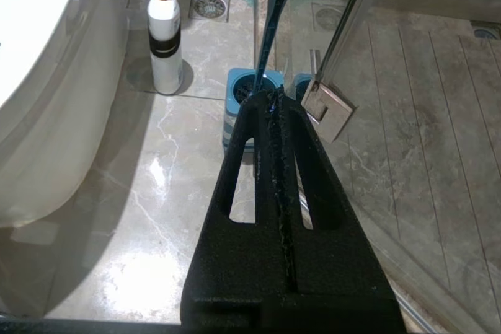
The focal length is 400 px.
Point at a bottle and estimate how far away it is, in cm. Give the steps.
Pixel: (164, 38)
Edges: (149, 36), (180, 35)
Size in pixels = √((180 − 149)² + (36 − 35)²) = 31 px
True size ≈ 6.0 cm
Depth = focal length × true size / size in pixels = 400 × 6.0 / 31 = 77.4 cm
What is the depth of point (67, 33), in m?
0.489
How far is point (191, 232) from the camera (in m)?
0.759
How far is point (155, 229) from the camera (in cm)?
76.0
